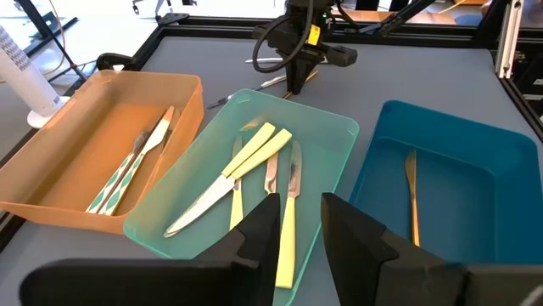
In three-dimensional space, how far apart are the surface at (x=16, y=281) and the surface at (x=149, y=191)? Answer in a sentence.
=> The actual distance between the surface at (x=16, y=281) and the surface at (x=149, y=191) is close to 183 mm.
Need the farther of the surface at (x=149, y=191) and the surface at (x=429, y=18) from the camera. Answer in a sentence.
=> Between the surface at (x=149, y=191) and the surface at (x=429, y=18), the more distant from the lens is the surface at (x=429, y=18).
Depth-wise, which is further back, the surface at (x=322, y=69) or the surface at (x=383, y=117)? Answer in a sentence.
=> Comparing the surface at (x=322, y=69) with the surface at (x=383, y=117), the object at greater depth is the surface at (x=322, y=69).
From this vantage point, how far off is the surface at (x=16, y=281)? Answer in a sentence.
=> Seen from the camera, the surface at (x=16, y=281) lies at a depth of 306 mm.
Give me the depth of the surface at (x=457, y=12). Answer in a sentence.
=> The estimated depth of the surface at (x=457, y=12) from the camera is 705 mm.
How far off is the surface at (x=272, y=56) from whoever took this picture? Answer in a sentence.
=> The surface at (x=272, y=56) sits 589 mm from the camera.
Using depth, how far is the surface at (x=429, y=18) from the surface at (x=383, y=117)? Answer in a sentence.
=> Taking depth into account, the surface at (x=429, y=18) and the surface at (x=383, y=117) are 450 mm apart.
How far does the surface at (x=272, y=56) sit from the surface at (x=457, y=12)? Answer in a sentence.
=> From the surface at (x=457, y=12) to the surface at (x=272, y=56) it is 519 mm.
